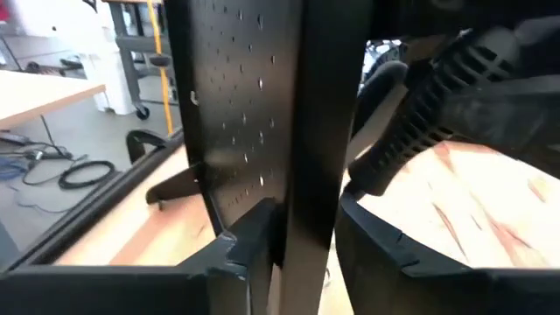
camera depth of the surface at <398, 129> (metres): 0.125
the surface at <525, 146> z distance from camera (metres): 0.103
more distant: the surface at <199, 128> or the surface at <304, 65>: surface at <199, 128>
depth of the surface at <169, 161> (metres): 0.456
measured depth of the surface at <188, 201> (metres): 0.371
